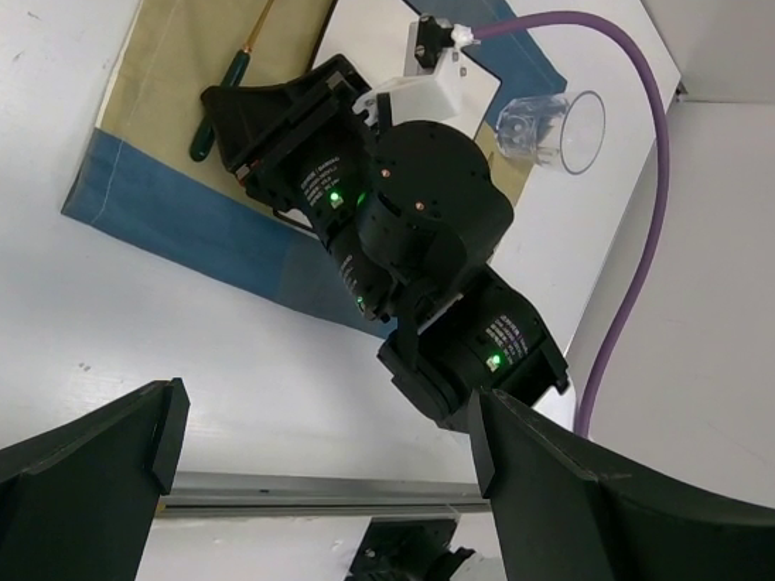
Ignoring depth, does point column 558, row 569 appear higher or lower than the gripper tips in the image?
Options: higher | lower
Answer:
lower
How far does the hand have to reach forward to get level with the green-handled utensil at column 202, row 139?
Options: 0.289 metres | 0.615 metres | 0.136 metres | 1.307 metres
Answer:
0.289 metres
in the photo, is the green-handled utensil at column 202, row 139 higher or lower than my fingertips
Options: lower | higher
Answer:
higher
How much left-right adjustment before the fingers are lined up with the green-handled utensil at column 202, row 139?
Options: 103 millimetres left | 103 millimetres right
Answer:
103 millimetres left
